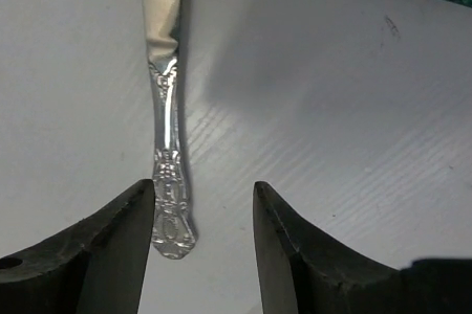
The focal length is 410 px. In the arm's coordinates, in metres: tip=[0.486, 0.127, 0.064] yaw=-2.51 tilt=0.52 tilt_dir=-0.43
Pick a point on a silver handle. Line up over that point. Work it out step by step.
Silver handle: at (170, 163)
Going straight down, the gripper lands at: (232, 142)
Offset right in the image ~ -0.030 m
Offset up in the image ~ -0.014 m
Image right, in the arm's axes = (cos(yaw), sin(yaw)) = (cos(-2.51), sin(-2.51)) = (-0.807, -0.590)
Image up, in the arm's axes = (-sin(yaw), cos(yaw)) = (0.590, -0.807)
Move = offset right * image right + offset up * image up = -0.030 * (-0.807, -0.590) + (-0.014) * (0.590, -0.807) = (0.016, 0.029) m
Target = tip + move = (0.486, 0.127) + (0.016, 0.029) = (0.502, 0.156) m
Length of the move = sqrt(0.016**2 + 0.029**2) = 0.033 m
Already lined up (within 0.02 m)? 0.033 >= 0.02, so no
